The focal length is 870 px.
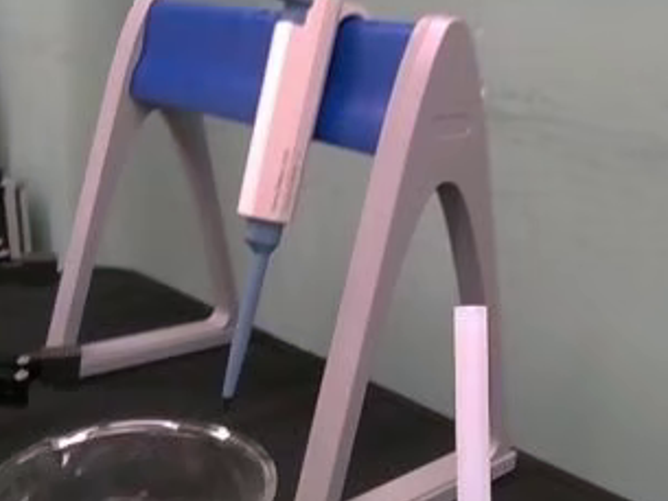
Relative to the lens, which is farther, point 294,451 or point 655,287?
point 655,287

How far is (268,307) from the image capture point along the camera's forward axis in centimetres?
120.0

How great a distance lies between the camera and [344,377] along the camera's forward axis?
1.399 ft

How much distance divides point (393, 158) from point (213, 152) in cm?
86.4

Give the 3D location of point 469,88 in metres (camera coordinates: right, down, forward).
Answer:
(0.068, -0.080, 0.425)

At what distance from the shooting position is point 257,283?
0.471m

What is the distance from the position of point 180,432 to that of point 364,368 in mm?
119

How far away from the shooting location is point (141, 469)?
334 millimetres

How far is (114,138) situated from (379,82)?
9.59 inches

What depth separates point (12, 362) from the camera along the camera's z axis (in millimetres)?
407

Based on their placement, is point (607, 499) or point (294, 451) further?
point (294, 451)

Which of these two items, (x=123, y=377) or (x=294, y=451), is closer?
(x=294, y=451)

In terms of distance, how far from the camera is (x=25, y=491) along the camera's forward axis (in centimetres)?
30.8

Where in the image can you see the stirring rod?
(474, 427)

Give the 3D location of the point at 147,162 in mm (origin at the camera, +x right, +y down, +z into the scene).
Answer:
(-292, -138, 1407)

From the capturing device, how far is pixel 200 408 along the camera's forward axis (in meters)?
0.608

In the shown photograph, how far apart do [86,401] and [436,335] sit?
445 mm

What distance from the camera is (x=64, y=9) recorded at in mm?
1507
